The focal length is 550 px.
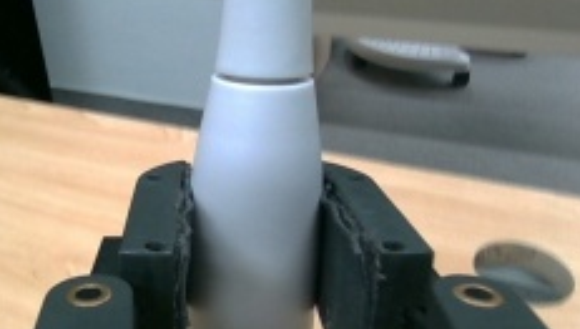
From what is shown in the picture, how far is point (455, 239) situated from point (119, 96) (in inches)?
55.97

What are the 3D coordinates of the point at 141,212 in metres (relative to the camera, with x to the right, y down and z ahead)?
(-0.023, 0.007, 0.083)

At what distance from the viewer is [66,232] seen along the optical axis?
0.341 m

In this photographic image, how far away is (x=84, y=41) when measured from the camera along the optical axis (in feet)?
5.045

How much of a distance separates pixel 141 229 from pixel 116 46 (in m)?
1.549

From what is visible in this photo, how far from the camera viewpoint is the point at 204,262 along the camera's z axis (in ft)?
0.301

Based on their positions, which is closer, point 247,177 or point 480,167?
point 247,177

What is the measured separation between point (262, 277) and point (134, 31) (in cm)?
149.3

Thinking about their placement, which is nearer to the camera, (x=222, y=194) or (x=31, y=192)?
(x=222, y=194)

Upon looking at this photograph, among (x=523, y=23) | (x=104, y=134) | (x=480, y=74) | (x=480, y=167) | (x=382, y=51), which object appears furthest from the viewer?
(x=480, y=74)

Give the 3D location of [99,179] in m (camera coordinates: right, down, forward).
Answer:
(-0.143, 0.011, 0.391)

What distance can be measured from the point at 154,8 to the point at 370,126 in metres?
0.665

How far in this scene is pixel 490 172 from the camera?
4.503 ft

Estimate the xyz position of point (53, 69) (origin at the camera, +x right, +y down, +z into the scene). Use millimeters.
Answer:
(-740, -301, 1625)

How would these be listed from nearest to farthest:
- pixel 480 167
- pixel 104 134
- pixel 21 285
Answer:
1. pixel 21 285
2. pixel 104 134
3. pixel 480 167

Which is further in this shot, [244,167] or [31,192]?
[31,192]

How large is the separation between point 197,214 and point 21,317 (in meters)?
0.244

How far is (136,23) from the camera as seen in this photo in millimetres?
1458

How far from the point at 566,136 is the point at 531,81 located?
323mm

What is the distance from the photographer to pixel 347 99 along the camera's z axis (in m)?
1.677

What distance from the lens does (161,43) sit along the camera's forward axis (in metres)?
1.466

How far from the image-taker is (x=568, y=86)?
5.703ft

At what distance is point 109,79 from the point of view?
1.578 meters
